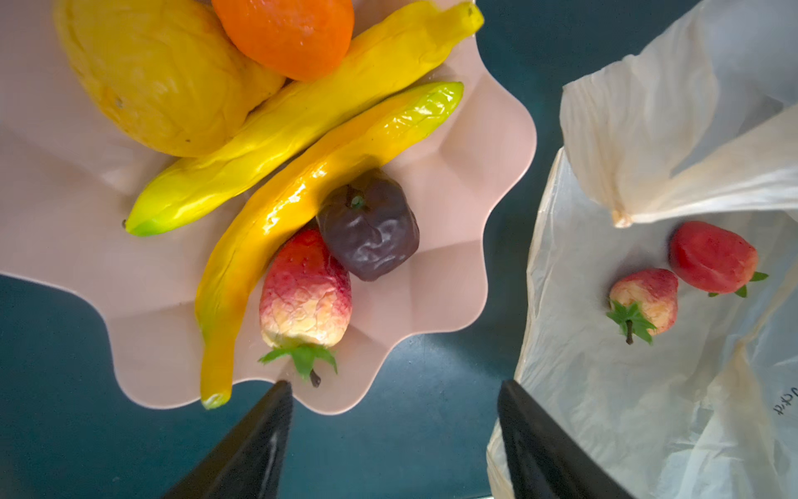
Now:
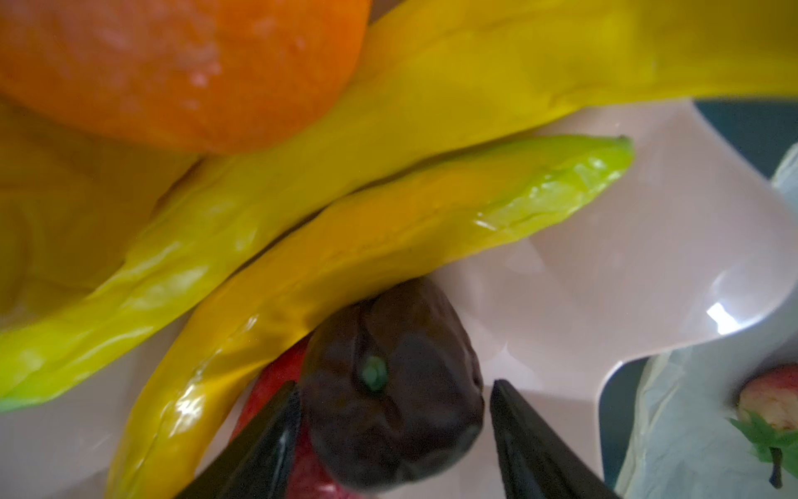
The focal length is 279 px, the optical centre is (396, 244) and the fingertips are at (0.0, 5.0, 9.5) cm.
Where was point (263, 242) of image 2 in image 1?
[294, 150]
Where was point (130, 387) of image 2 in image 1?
[202, 254]
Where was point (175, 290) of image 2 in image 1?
[249, 170]
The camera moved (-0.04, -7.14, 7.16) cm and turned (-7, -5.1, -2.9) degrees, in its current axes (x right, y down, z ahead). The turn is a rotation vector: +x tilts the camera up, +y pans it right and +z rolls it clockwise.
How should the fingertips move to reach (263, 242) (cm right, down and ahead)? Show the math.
Match in image 1: (294, 150)
Lens distortion: small, but non-square pixels can throw off triangulation
Depth ≈ 8.0 cm
Right of the camera = (x − centre x) × depth / focal length = (263 − 396) × 8.0 / 279 = -3.8 cm
Down from the camera = (y − centre y) × depth / focal length = (242 − 244) × 8.0 / 279 = -0.1 cm
Offset = (right, down, depth) − fingertips = (-3.8, -0.1, 8.0) − (0.0, 5.0, 9.5) = (-3.8, -5.1, -1.5) cm
Between the fingers? no
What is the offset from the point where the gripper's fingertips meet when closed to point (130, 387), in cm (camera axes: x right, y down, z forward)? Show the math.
Match in image 1: (202, 254)
Lens distortion: small
Corrected for the turn = (202, 254) rotated by (7, 5.1, 2.9) degrees = (237, 211)
Parallax in y = 211 − 387 = -176 px
Pixels from centre = 211 − 244 = -33 px
Depth = (focal length × move down − pixels from centre × move ahead) / parallax = (279 × (-7.14) − (-33) × 7.16) / (-176) = (-1992.06 − (-236.28)) / (-176) = -1755.78 / (-176) = 10.0 cm
Right of the camera ≈ -9.6 cm
Down from the camera ≈ 4.8 cm
Offset = (right, down, depth) − fingertips = (-9.6, 4.8, 10.0) − (0.0, 5.0, 9.5) = (-9.6, -0.2, 0.5) cm
Between the fingers? no
